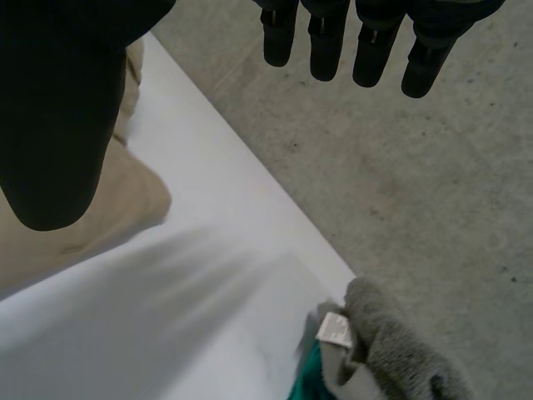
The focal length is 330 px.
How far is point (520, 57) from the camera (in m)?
0.511
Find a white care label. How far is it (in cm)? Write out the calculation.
Pixel: (334, 331)
Opposite edges: (320, 325), (350, 332)
Size in the image = √((350 − 320)² + (332 − 325)²) = 31 px
Real size ≈ 2.8 cm
Distance = focal length × real size / size in the image = 330 × 2.8 / 31 = 29.8 cm
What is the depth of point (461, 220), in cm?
56.8
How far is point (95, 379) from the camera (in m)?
0.181
